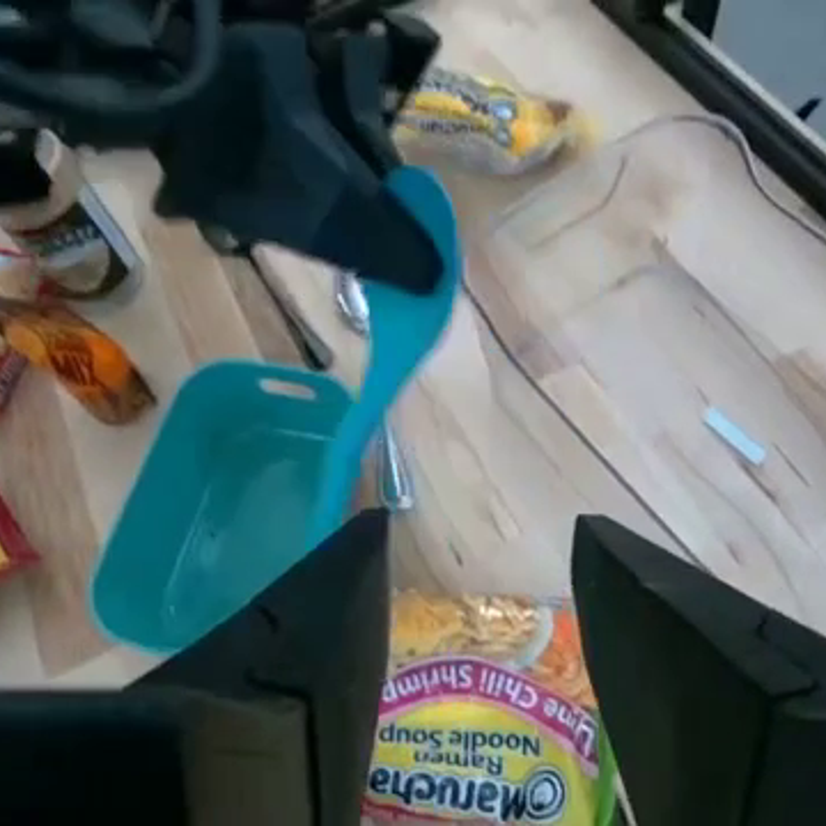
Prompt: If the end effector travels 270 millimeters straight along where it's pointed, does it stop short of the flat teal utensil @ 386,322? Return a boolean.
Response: false

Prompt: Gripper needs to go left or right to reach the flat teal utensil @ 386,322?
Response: left

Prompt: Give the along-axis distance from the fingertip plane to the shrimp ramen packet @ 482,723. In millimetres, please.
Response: 159

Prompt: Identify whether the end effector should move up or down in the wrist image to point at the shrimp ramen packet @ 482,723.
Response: down

